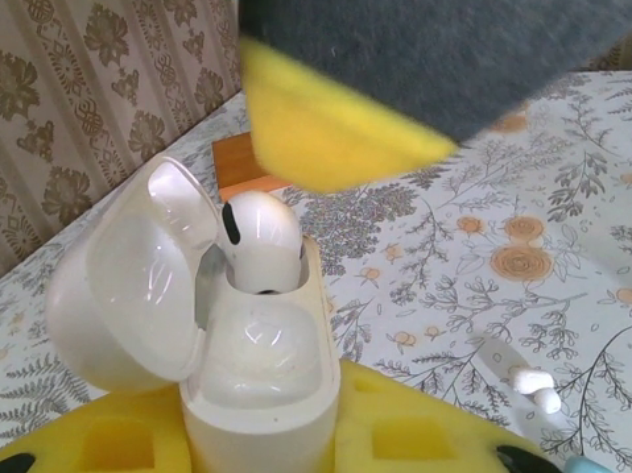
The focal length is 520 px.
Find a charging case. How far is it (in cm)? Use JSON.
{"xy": [147, 312], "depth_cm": 6.4}
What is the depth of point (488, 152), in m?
0.492
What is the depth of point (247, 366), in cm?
6.4
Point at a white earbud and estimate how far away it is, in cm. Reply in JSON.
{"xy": [260, 240], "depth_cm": 9.1}
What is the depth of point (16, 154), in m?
0.537
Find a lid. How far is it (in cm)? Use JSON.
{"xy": [120, 302], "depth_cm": 6.1}
